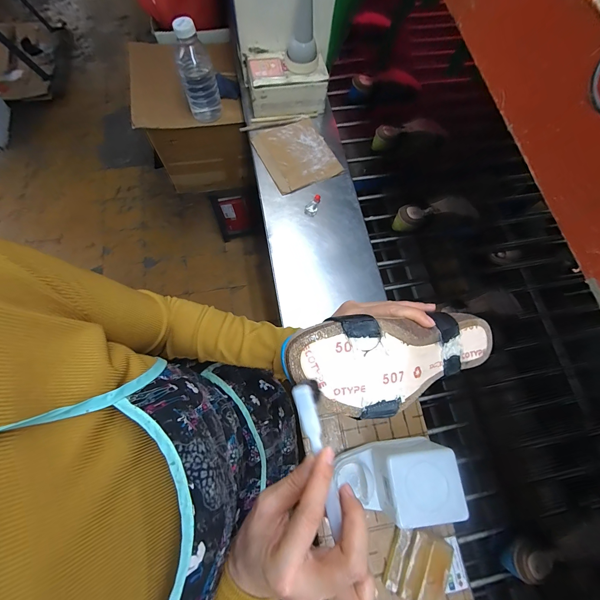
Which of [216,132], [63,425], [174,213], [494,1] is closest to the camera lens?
[63,425]

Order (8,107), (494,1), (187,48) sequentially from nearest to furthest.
(494,1)
(187,48)
(8,107)

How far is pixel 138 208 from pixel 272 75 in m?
1.238

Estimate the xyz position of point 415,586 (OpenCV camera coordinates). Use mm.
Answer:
(182, 451, 454)

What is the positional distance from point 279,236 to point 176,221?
1.072 metres

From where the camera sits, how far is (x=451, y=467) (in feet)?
1.439

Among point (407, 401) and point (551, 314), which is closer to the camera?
point (407, 401)

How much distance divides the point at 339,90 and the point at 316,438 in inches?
40.02

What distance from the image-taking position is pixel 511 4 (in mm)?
287

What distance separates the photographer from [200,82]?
31.06 inches

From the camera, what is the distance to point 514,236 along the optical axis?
807 mm

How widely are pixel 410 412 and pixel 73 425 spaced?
1.800 ft

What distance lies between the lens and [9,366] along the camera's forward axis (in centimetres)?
14.7

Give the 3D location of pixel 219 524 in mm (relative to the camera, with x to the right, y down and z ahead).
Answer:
(-55, 154, 196)

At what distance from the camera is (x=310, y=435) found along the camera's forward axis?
0.219 metres

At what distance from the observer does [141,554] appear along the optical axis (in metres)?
0.178

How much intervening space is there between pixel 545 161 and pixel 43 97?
8.709ft

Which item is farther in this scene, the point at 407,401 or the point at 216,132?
the point at 216,132

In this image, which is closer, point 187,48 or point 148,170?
point 187,48

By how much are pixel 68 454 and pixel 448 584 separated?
0.636 meters

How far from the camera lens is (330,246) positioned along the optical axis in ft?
2.222

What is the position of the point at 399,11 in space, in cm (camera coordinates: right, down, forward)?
(26.8, -77.8, 77.9)

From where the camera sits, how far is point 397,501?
42.4 cm
